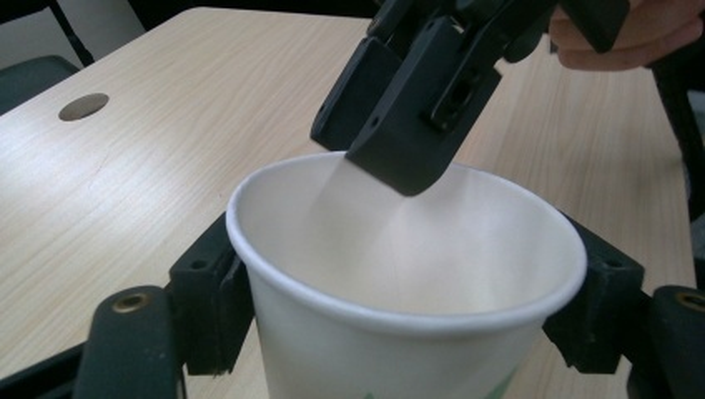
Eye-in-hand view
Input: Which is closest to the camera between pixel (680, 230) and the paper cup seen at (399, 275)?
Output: paper cup seen at (399, 275)
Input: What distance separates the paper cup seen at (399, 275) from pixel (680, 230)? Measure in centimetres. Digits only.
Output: 20
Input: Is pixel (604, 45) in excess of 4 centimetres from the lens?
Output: yep
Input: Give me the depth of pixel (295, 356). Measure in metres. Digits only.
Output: 0.06
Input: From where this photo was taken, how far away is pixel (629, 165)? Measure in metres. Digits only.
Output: 0.24
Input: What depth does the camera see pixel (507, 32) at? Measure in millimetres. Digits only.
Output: 85
